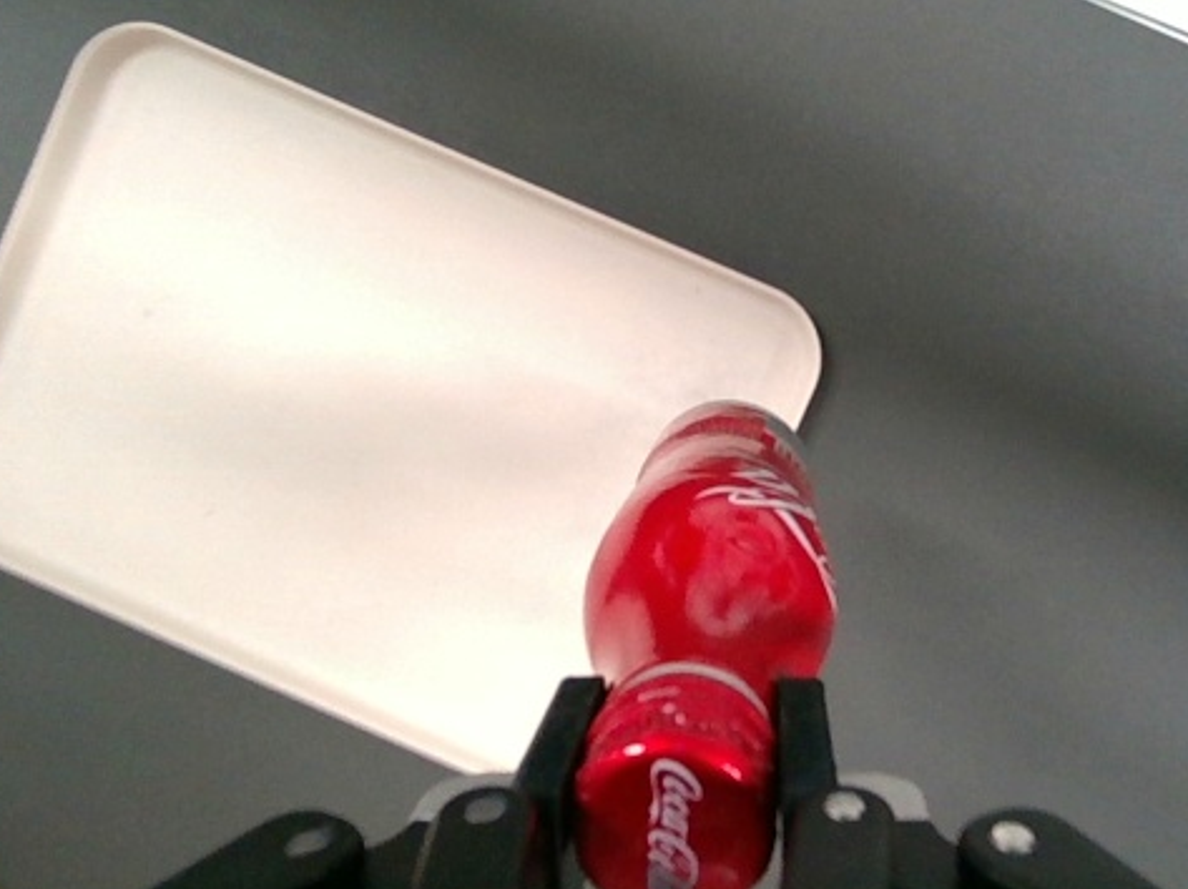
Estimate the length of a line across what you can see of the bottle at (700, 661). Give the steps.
Actual size ≈ 3.9 cm
Endpoints: (591, 657), (820, 667)
Size in pixels = √((820 − 591)² + (667 − 657)²) = 229 px
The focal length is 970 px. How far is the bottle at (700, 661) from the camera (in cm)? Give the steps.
Distance from the camera = focal length × actual size / size in pixels = 970 × 3.9 / 229 = 16.5 cm
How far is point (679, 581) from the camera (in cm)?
16.0
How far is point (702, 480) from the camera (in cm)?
18.4
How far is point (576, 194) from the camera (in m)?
0.45
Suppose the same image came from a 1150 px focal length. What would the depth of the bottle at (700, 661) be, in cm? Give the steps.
Distance from the camera = focal length × actual size / size in pixels = 1150 × 3.9 / 229 = 19.6 cm
